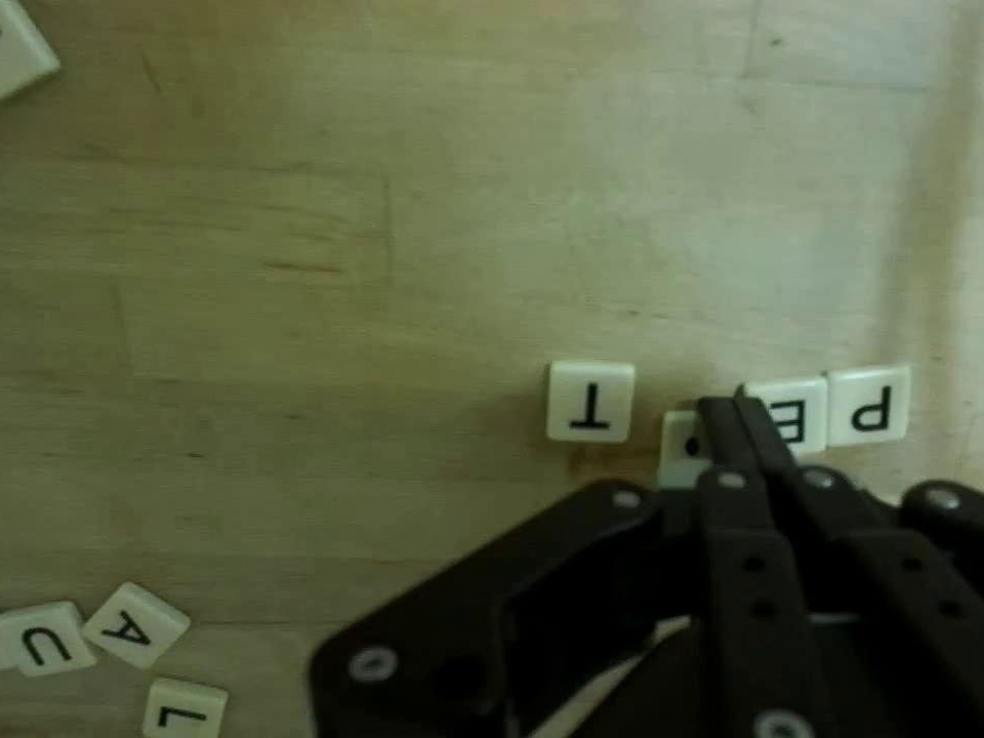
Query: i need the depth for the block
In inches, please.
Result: 7.3 inches
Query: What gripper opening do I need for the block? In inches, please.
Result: 0.7 inches
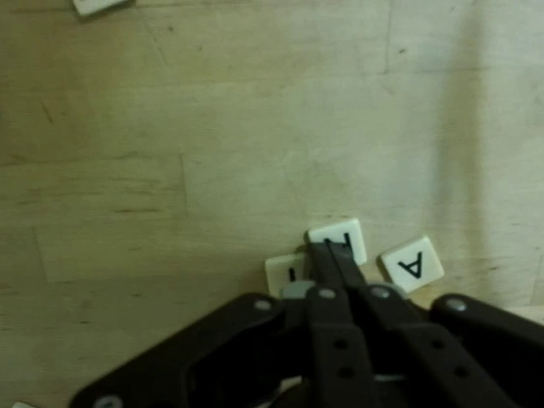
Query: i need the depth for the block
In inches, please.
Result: 6.9 inches
